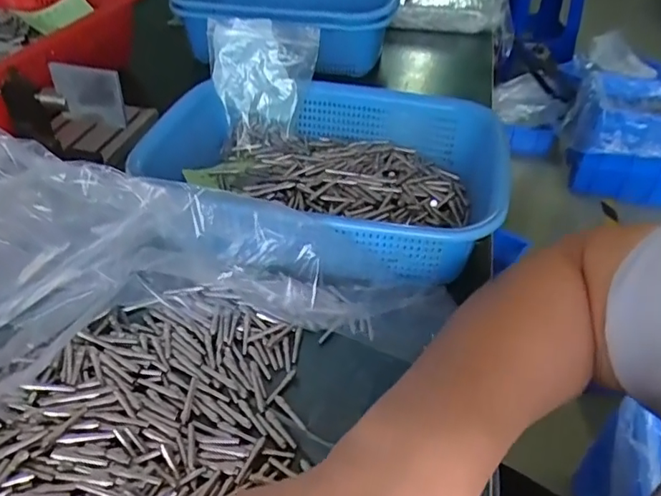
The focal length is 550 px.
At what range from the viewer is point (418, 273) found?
402 mm

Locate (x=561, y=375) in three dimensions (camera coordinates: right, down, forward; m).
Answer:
(0.130, 0.072, 0.309)

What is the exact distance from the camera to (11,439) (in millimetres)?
300

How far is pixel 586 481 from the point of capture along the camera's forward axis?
3.366 feet

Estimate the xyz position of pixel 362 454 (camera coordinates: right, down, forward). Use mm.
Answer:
(13, 86, 229)

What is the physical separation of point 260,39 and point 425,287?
0.914ft

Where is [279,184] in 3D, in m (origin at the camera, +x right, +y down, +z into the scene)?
(-0.046, -0.057, 0.498)

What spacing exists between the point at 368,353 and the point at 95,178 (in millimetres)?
197

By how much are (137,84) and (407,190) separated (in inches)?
17.31

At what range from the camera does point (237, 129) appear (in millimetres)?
538

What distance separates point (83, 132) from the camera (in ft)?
1.645

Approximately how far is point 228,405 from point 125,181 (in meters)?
0.148

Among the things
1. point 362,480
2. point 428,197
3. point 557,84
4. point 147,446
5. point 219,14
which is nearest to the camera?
point 362,480

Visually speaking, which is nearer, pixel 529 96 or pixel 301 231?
pixel 301 231

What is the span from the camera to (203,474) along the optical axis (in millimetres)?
306

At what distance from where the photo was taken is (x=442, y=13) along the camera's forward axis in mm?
935

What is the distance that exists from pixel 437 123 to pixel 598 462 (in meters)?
0.754

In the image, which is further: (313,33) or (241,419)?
(313,33)

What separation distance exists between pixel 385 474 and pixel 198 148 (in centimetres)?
40.7

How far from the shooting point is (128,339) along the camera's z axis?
0.369m

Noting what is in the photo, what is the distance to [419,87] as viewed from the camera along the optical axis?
0.785m

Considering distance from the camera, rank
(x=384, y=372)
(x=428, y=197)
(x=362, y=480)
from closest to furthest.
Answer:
1. (x=362, y=480)
2. (x=384, y=372)
3. (x=428, y=197)

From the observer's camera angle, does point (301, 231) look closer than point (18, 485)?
No
